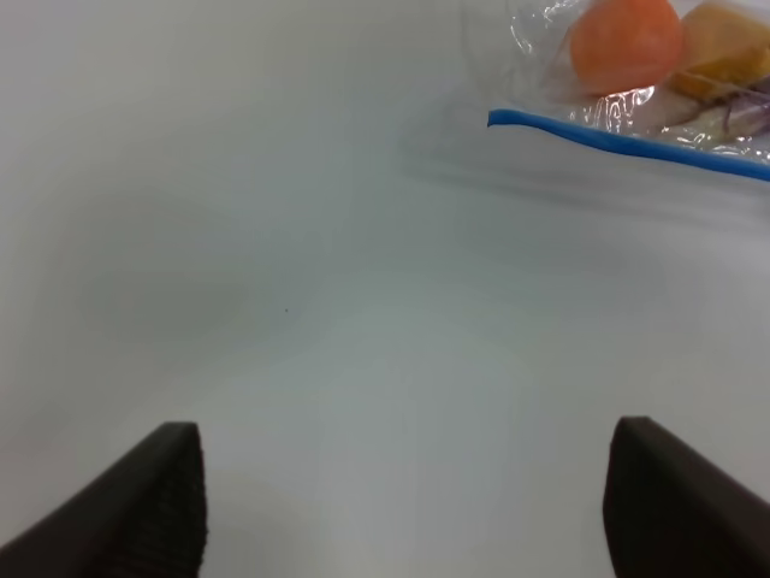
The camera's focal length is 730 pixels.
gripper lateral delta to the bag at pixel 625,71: 6 inches to the right
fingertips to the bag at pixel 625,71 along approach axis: 17 inches
